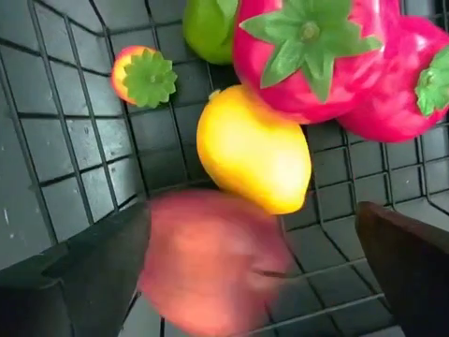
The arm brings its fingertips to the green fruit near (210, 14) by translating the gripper 2 centimetres left, 7 centimetres up and 7 centimetres forward.
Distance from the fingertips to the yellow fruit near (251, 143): 5 centimetres.
